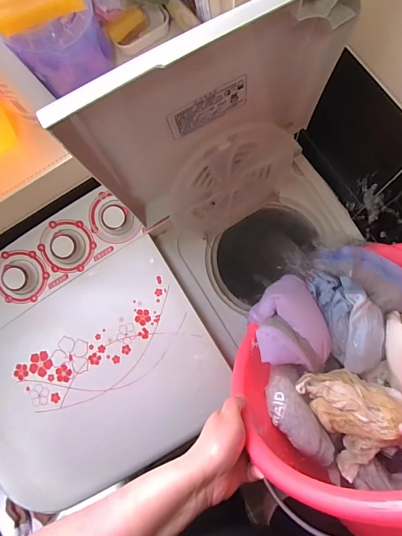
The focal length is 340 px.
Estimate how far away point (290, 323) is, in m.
0.460
